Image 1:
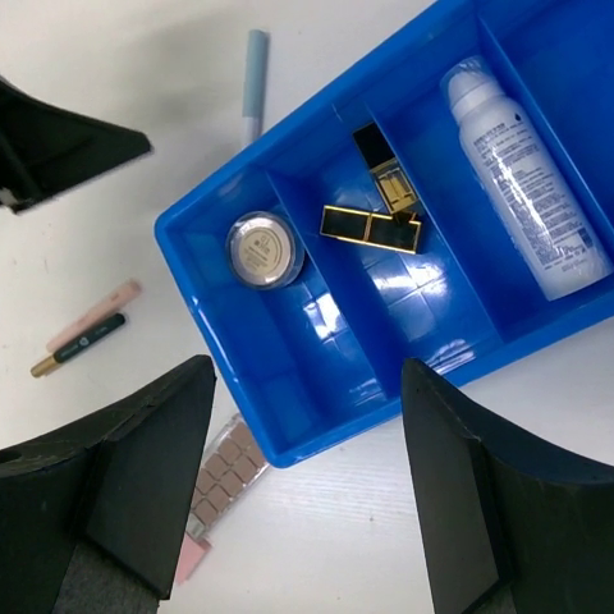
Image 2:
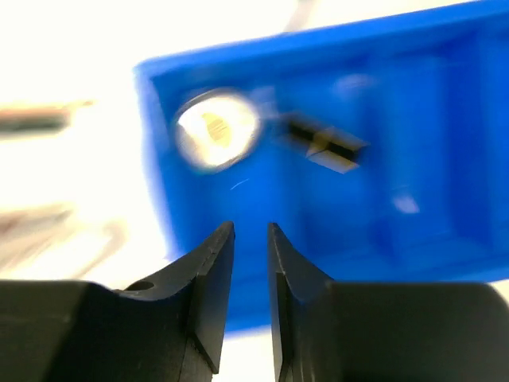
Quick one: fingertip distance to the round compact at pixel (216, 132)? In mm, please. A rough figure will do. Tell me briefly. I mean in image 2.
About 128 millimetres.
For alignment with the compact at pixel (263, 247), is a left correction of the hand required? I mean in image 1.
yes
